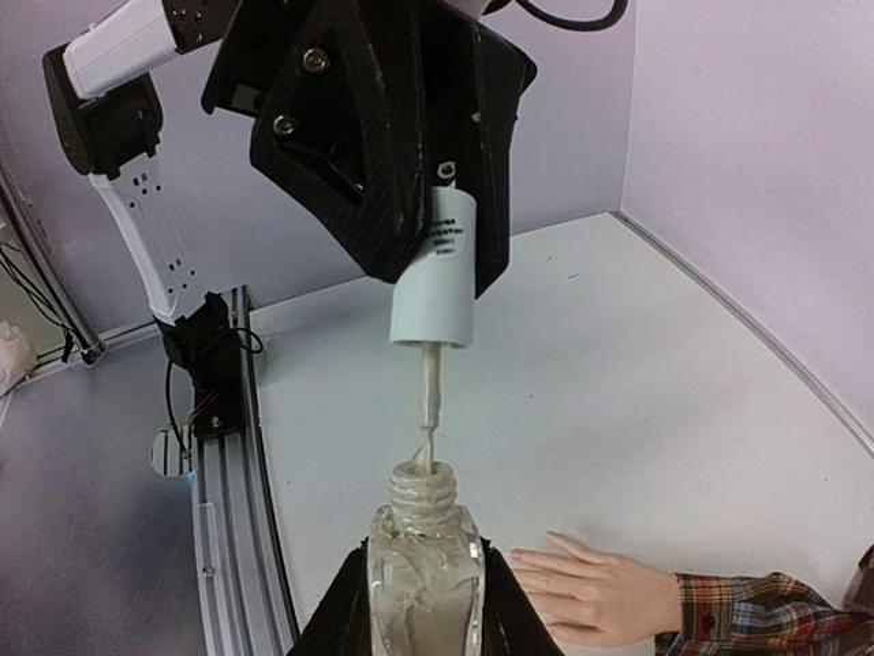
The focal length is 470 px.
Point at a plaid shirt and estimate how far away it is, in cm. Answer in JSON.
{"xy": [772, 614], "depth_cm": 28.6}
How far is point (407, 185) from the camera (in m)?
0.086
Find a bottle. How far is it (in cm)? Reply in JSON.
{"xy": [426, 559], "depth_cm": 7.5}
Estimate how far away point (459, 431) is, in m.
0.538
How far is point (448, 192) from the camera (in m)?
0.088
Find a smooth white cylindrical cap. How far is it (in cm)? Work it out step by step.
Location: (434, 293)
Endpoints: (431, 340), (437, 187)
Size in pixels = √((437 - 431)² + (340 - 187)²) = 153 px
Real size ≈ 2.9 cm
Depth = focal length × real size / size in pixels = 470 × 2.9 / 153 = 8.9 cm
